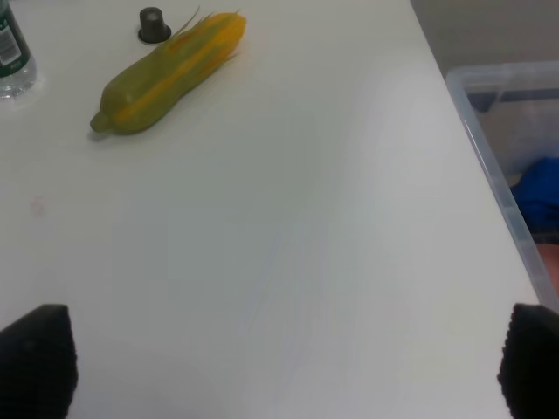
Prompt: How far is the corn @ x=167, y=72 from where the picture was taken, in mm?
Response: Roughly 493 mm

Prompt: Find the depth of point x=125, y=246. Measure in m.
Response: Roughly 0.425 m

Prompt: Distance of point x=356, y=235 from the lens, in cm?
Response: Roughly 43.7 cm

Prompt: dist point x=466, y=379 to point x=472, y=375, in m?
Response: Roughly 0.005 m

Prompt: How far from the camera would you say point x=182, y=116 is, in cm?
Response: Roughly 51.4 cm

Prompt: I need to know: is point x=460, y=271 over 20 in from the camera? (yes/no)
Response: No

